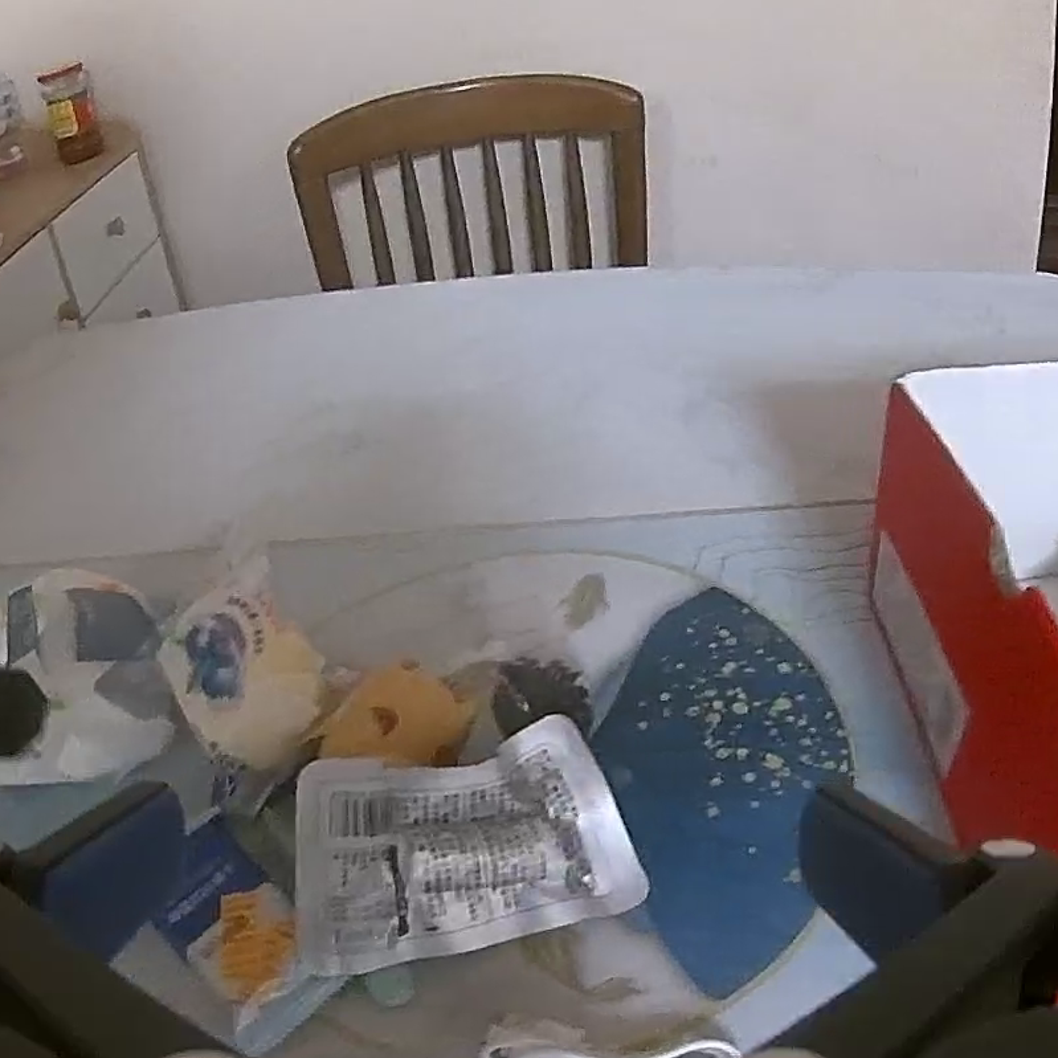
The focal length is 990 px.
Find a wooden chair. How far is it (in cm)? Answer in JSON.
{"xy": [474, 114], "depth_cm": 115.7}
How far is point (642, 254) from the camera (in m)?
1.27
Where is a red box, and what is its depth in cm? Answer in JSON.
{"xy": [996, 706], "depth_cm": 27.6}
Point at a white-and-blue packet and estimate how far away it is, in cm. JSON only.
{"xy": [241, 660], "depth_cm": 34.8}
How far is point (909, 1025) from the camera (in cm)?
6.1
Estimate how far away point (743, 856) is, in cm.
32.1
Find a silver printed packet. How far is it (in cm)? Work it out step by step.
Position in the image: (466, 838)
Edges: (295, 877), (619, 814)
Apparent span = √((619 − 295)² + (877 − 814)²) = 330 px
Physical span ≈ 11.0 cm
Depth = focal length × physical span / apparent span = 990 × 11.0 / 330 = 33.0 cm
